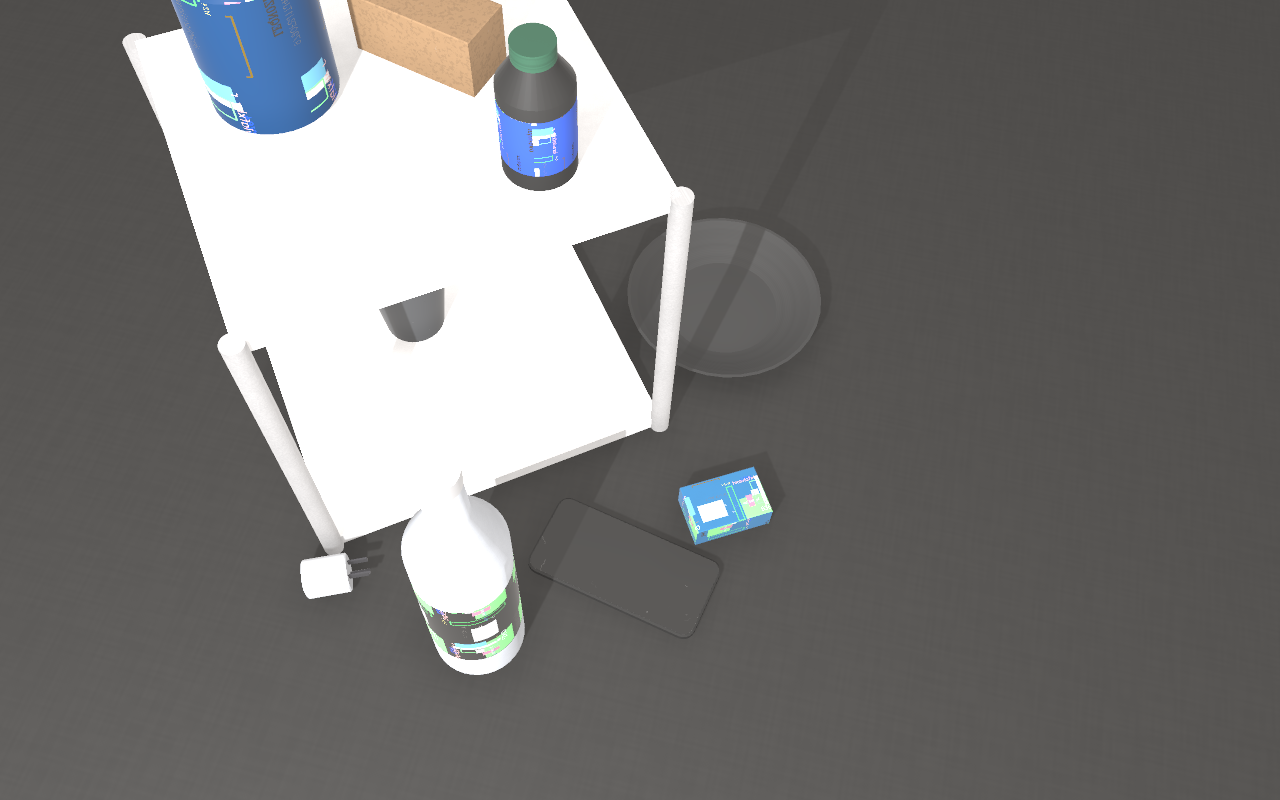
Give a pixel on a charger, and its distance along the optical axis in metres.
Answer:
[330, 575], 0.949 metres

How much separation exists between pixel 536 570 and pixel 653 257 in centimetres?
34.2

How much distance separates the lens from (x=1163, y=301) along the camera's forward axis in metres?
1.16

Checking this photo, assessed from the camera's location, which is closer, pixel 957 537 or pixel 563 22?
pixel 563 22

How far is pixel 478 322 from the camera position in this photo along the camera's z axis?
110.2 centimetres

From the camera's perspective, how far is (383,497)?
1.01m

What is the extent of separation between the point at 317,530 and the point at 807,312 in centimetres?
49.8

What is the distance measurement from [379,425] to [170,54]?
0.36 metres

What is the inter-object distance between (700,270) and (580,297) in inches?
5.00

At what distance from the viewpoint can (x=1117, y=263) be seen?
118.1cm

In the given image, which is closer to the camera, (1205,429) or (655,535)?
(655,535)

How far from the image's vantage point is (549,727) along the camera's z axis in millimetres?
926

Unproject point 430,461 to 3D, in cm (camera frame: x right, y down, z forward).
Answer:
(-12.9, 3.8, 70.7)

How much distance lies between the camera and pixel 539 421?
3.445 feet

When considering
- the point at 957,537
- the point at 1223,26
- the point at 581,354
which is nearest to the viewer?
the point at 957,537

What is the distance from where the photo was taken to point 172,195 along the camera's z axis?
118.4 cm

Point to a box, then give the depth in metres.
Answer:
(724,505), 1.000 metres

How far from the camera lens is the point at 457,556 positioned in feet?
2.50

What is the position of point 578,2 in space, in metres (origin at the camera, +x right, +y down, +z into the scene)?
(-0.072, -0.466, 1.347)
